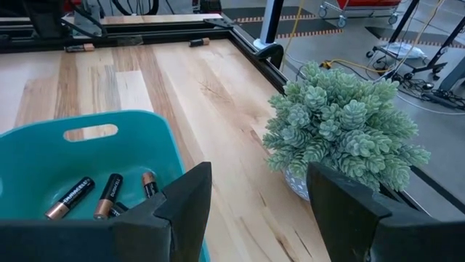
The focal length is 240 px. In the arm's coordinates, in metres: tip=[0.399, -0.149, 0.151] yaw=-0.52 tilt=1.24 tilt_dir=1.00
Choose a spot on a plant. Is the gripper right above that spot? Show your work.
Plant: at (338, 126)
Spot straight below the gripper: below the picture
Offset right in the picture ≈ 0.081 m
Offset up in the picture ≈ 0.084 m
Picture right, in the arm's axes = (cos(yaw), sin(yaw)) = (cos(-0.52), sin(-0.52)) = (0.868, -0.497)
Picture up, in the arm's axes = (-sin(yaw), cos(yaw)) = (0.497, 0.868)
Move = offset right × picture right + offset up × picture up = 0.081 × (0.868, -0.497) + 0.084 × (0.497, 0.868) = (0.112, 0.033) m
Target = tip + move = (0.399, -0.149) + (0.112, 0.033) = (0.511, -0.116) m
Distance to move = √(0.112² + 0.033²) = 0.117 m
Lined up (within 0.02 m)? 0.117 ≥ 0.02, so no
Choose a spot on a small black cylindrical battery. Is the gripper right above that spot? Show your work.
Small black cylindrical battery: at (115, 208)
Spot straight below the gripper: below the picture
Offset right in the picture ≈ -0.115 m
Offset up in the picture ≈ 0.060 m
Picture right, in the arm's axes = (cos(yaw), sin(yaw)) = (cos(-0.52), sin(-0.52)) = (0.868, -0.497)
Picture up, in the arm's axes = (-sin(yaw), cos(yaw)) = (0.497, 0.868)
Move = offset right × picture right + offset up × picture up = -0.115 × (0.868, -0.497) + 0.060 × (0.497, 0.868) = (-0.070, 0.109) m
Target = tip + move = (0.399, -0.149) + (-0.070, 0.109) = (0.329, -0.040) m
Distance to move = √((-0.070)² + 0.109²) = 0.130 m
Lined up (within 0.02 m)? 0.130 ≥ 0.02, so no
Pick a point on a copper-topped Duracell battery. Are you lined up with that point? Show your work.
Copper-topped Duracell battery: at (83, 188)
Spot straight below the gripper: below the picture
Offset right in the picture ≈ -0.151 m
Offset up in the picture ≈ 0.075 m
Picture right, in the arm's axes = (cos(yaw), sin(yaw)) = (cos(-0.52), sin(-0.52)) = (0.868, -0.497)
Picture up, in the arm's axes = (-sin(yaw), cos(yaw)) = (0.497, 0.868)
Move = offset right × picture right + offset up × picture up = -0.151 × (0.868, -0.497) + 0.075 × (0.497, 0.868) = (-0.094, 0.140) m
Target = tip + move = (0.399, -0.149) + (-0.094, 0.140) = (0.305, -0.009) m
Distance to move = √((-0.094)² + 0.140²) = 0.169 m
Lined up (within 0.02 m)? 0.169 ≥ 0.02, so no
